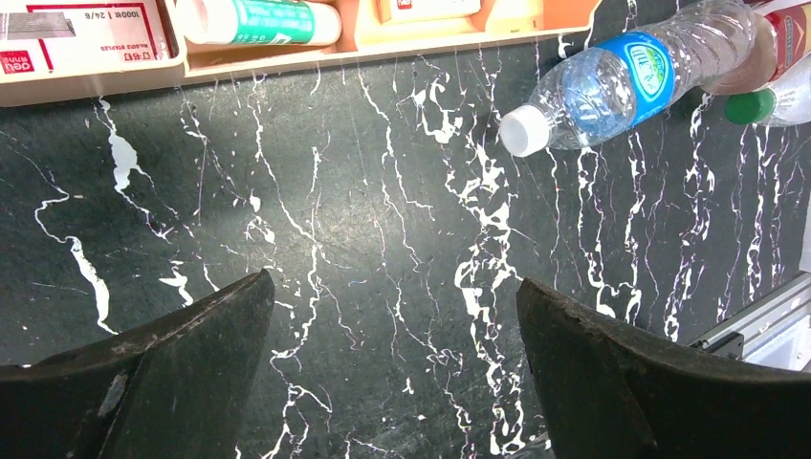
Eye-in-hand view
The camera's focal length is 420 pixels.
Input: How far off is the bottle at column 621, row 80 from whoever took this picture? Answer in a sentence.
Output: Its depth is about 26.4 cm.
Input: side-to-side offset of the bottle at column 621, row 80 from fingertips
Answer in a sentence.
Output: It comes to 14.4 cm to the right.
